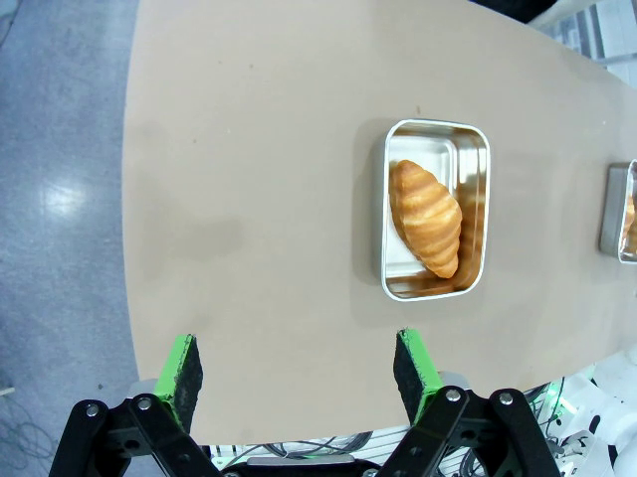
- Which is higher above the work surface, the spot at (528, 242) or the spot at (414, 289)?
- the spot at (414, 289)
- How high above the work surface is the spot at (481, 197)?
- 0.038 m
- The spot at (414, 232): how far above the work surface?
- 0.037 m
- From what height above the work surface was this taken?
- 0.378 m
